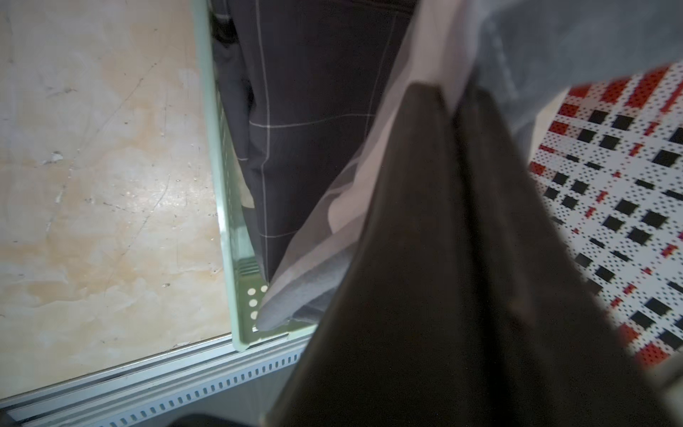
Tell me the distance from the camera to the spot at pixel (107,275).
Estimated at 25.2 cm.

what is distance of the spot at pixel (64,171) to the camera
Maybe 21.7 cm.

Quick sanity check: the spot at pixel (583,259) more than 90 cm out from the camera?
No.

